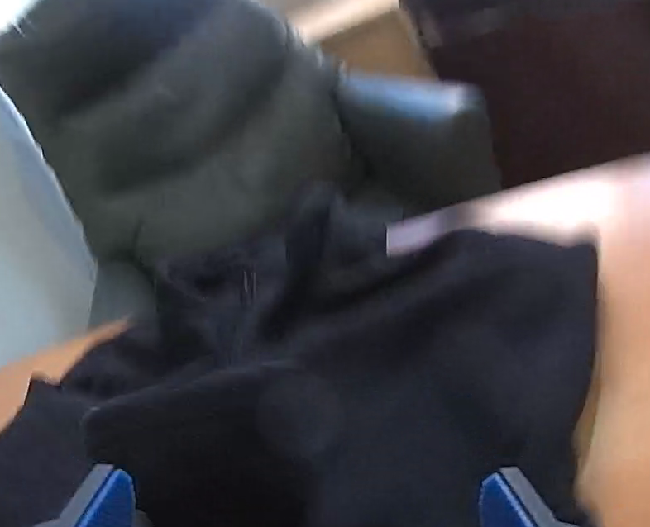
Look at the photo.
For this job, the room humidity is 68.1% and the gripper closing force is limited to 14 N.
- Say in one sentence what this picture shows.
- It shows a gripper's view of a dark garment lying on a wooden table in front of a padded chair.
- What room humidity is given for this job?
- 68.1%
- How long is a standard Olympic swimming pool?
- A standard Olympic swimming pool is 50 metres long.
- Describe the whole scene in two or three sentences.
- A piece of black clothing is spread over a wooden tabletop, with a dark padded chair behind it. Two blue-tipped gripper fingers show at the bottom edge. The picture is blurry, and bright light falls on the right side of the table.
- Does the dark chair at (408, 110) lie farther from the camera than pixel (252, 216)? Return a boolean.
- false
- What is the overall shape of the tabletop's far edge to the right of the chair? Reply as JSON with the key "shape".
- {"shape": "straight"}
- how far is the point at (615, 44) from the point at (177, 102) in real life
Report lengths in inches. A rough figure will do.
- approx. 39 inches
